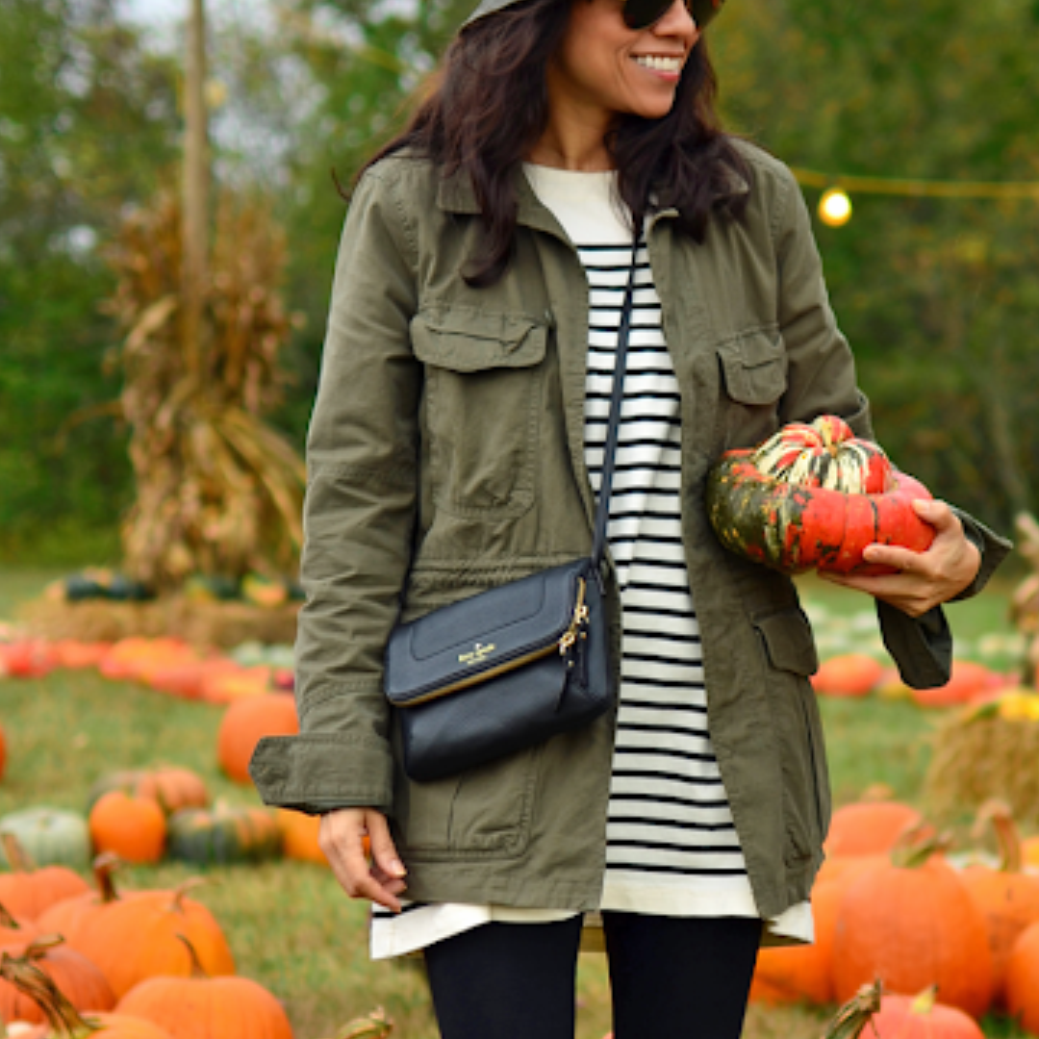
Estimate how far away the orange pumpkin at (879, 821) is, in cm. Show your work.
Endpoints: (827, 857), (910, 805)
True size ≈ 27.0 cm
Size in pixels = √((910 − 827)² + (857 − 805)²) = 98 px
Focal length ≈ 2050 px
Distance = focal length × true size ÷ size in pixels = 2050 × 27.0 ÷ 98 = 564.8 cm
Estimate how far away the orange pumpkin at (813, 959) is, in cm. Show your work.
Endpoints: (831, 858), (788, 1004)
True size ≈ 34.5 cm
Size in pixels = √((831 − 788)² + (1004 − 858)²) = 152 px
Distance = focal length × true size ÷ size in pixels = 2050 × 34.5 ÷ 152 = 465.3 cm
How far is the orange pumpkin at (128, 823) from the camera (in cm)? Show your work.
Endpoints: (89, 828), (166, 828)
True size ≈ 24.4 cm
Size in pixels = 166 − 89 = 77 px
Distance = focal length × true size ÷ size in pixels = 2050 × 24.4 ÷ 77 = 649.6 cm
